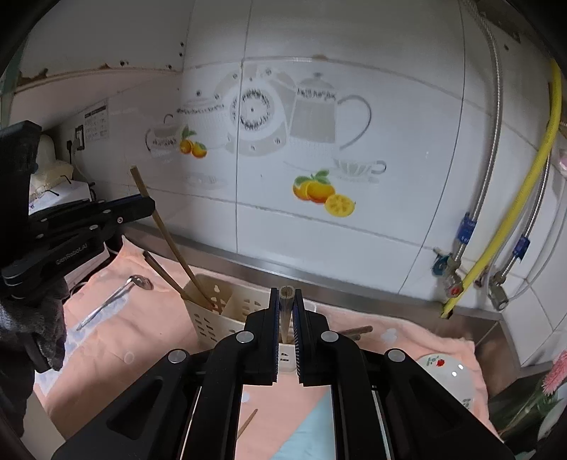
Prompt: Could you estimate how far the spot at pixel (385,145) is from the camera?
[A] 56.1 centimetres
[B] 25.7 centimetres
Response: B

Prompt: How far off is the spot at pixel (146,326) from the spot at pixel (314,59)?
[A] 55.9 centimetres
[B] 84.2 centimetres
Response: A

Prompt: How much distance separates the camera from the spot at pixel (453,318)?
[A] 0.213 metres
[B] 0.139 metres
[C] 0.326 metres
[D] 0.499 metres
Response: C

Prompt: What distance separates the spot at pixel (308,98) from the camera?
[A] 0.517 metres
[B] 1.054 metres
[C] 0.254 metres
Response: C

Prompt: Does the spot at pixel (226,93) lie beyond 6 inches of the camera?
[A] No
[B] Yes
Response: B

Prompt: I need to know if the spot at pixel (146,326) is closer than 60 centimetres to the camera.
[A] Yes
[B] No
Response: A

